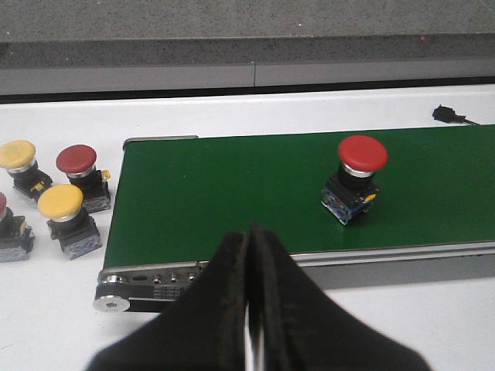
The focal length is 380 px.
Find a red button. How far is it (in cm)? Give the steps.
Location: (361, 152)
Opposite edges: (339, 153), (387, 153)
Span in pixels = 387 - 339 = 48 px
True span: about 3.7 cm
Depth = focal length * true span / span in pixels = 380 * 3.7 / 48 = 29.3 cm
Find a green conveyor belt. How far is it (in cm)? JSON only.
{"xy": [188, 191], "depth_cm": 36.2}
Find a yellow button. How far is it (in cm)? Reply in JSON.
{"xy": [18, 152], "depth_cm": 38.3}
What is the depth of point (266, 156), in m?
0.40
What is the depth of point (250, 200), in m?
0.36
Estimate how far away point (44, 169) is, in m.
0.47
